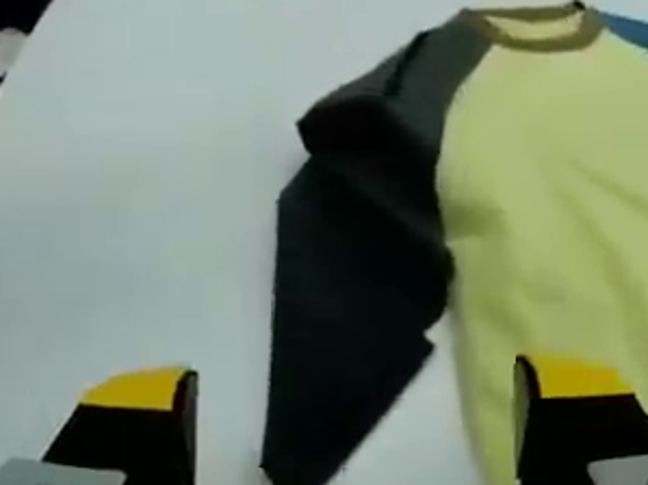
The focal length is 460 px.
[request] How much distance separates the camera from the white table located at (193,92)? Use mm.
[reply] 295 millimeters
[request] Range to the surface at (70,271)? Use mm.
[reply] 220 millimeters
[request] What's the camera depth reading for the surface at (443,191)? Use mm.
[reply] 208 millimeters
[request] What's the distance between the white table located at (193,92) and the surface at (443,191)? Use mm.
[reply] 186 millimeters
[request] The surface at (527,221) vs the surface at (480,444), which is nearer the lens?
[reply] the surface at (480,444)
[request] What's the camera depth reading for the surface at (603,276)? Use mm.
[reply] 192 millimeters
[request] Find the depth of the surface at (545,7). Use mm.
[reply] 326 millimeters
